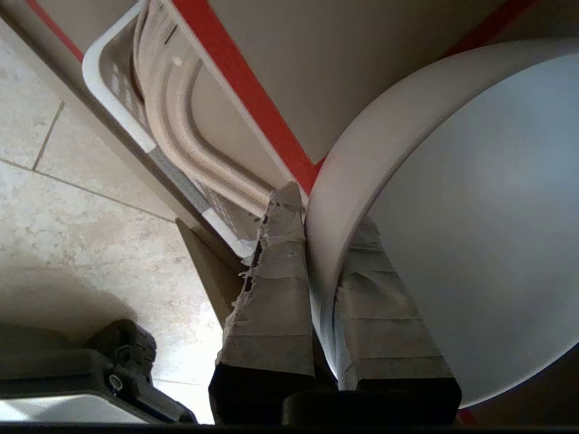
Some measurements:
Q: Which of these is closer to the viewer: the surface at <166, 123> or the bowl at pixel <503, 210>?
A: The bowl at pixel <503, 210> is the nearer one.
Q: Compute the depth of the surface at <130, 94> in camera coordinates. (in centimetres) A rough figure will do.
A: Roughly 32 centimetres from the viewpoint.
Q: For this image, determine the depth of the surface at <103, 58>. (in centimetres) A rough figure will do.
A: Estimated at 30 centimetres.
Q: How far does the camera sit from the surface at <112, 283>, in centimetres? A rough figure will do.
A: Roughly 67 centimetres.
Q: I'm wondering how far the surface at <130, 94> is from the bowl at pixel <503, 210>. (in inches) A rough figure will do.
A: About 11 inches.
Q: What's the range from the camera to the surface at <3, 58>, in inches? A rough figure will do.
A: 19 inches, roughly.
